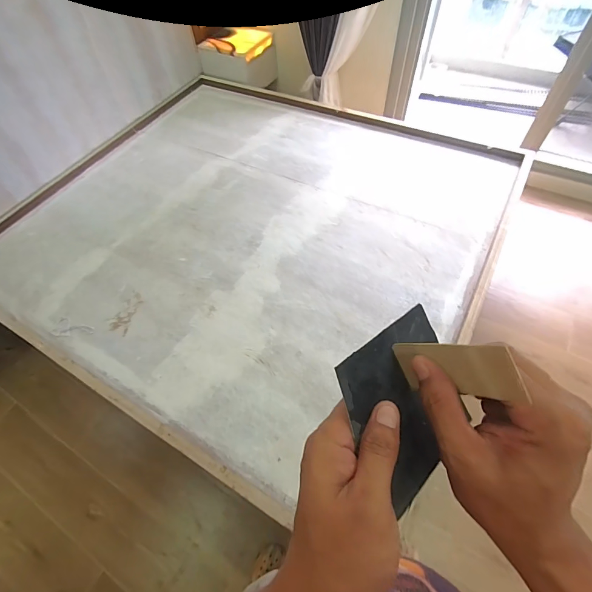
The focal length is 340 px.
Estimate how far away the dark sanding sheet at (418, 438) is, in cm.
26.3
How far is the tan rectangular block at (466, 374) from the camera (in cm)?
22.3
